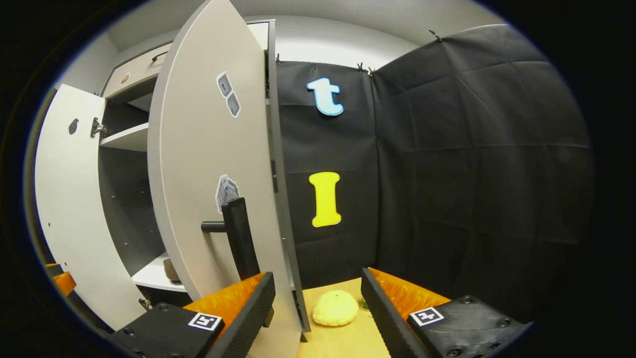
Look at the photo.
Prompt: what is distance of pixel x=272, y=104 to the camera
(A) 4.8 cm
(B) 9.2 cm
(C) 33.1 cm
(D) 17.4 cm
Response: C

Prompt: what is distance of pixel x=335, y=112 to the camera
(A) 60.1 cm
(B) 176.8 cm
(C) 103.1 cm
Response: C

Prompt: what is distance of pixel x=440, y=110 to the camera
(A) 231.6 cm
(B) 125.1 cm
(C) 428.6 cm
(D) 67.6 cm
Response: D

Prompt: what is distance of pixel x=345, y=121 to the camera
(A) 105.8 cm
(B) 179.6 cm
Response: A

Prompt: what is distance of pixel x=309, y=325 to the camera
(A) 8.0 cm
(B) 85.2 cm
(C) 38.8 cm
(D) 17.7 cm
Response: C

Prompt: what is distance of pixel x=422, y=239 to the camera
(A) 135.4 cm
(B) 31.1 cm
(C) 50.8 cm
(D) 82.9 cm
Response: D

